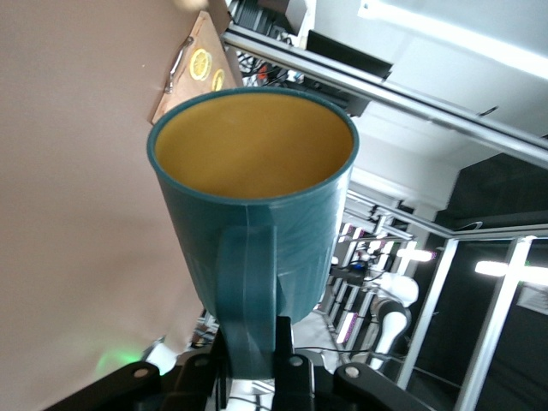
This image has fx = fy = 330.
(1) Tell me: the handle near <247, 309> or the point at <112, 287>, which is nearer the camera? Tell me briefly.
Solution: Going with the handle near <247, 309>.
